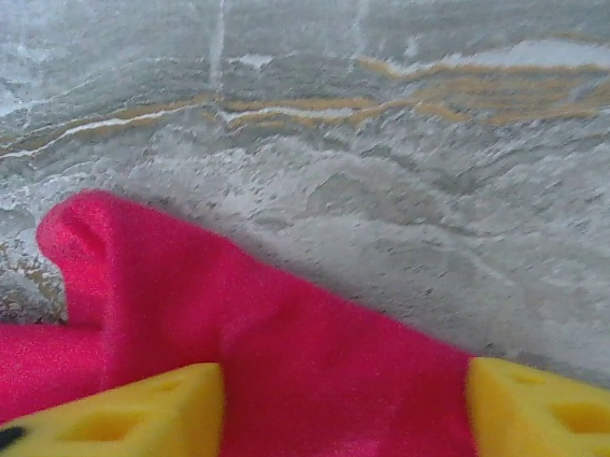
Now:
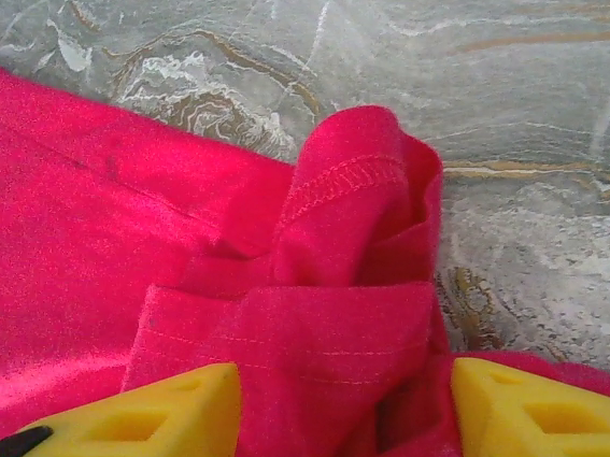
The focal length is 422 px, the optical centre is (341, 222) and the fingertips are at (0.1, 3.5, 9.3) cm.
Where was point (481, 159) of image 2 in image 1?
[110, 110]
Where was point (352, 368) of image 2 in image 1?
out of view
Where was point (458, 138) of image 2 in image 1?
[84, 89]
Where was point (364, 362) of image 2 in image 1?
out of view
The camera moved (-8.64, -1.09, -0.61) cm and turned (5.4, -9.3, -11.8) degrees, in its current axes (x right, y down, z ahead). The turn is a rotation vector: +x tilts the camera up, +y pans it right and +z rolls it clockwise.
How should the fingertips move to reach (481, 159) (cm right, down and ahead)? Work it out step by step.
In image 1: (110, 110)
Lens distortion: small
With the camera's turn undone = (110, 110) rotated by (-5.4, 9.3, 11.8) degrees = (217, 123)
Disparity in x = 217 − 481 = -264 px
Pixels from centre = 217 − 341 = -124 px
Depth = (focal length × move right − pixels from centre × move ahead) / disparity = (422 × (-8.64) − (-124) × (-0.61)) / (-264) = (-3646.08 − 75.64) / (-264) = -3721.72 / (-264) = 14.1 cm
Right of the camera = (x − centre x) × depth / focal length = (481 − 341) × 14.1 / 422 = 4.7 cm
Down from the camera = (y − centre y) × depth / focal length = (159 − 222) × 14.1 / 422 = -2.1 cm
From the fingertips = (right, down, depth) − fingertips = (4.7, -2.1, 14.1) − (0.1, 3.5, 9.3) = (4.6, -5.6, 4.8) cm
Would the fingertips close on that exact spot? no
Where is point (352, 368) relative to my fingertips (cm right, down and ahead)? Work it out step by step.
In image 1: out of view, so can't triangulate
Depth by eye ≈ 10.6 cm
Right of the camera = (x − centre x) × depth / focal length = (352 − 341) × 10.6 / 422 = 0.3 cm
Down from the camera = (y − centre y) × depth / focal length = (368 − 222) × 10.6 / 422 = 3.7 cm
From the fingertips = (right, down, depth) − fingertips = (0.3, 3.7, 10.6) − (0.1, 3.5, 9.3) = (0.2, 0.2, 1.3) cm
Would the fingertips close on that exact spot? maybe
